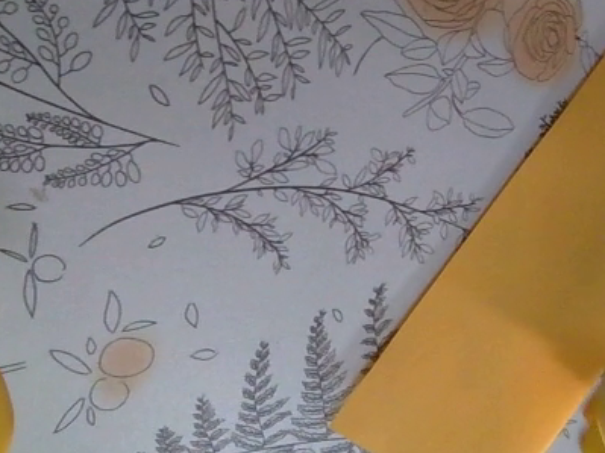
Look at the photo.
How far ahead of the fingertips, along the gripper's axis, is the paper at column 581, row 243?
Approx. 10.2 centimetres.
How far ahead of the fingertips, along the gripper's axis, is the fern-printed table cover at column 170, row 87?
Approx. 5.4 centimetres.
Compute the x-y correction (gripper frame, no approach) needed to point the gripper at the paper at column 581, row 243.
Right: 9.7 centimetres and down: 3.7 centimetres.
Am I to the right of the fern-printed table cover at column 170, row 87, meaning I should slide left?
Yes.
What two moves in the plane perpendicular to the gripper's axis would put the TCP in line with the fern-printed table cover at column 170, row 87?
Left: 2.8 centimetres and up: 3.3 centimetres.
